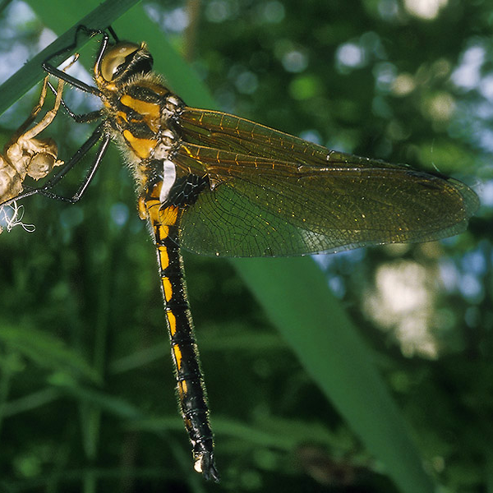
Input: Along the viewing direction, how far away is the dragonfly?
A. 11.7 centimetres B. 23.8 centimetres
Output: A
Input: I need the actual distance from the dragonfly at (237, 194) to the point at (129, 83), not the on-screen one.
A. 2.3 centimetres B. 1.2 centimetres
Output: A
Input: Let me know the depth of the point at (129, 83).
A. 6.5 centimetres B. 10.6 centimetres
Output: B
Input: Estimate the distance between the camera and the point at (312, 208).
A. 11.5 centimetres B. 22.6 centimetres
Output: A
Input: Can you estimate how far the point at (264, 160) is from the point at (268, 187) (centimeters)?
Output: 0.6 centimetres.
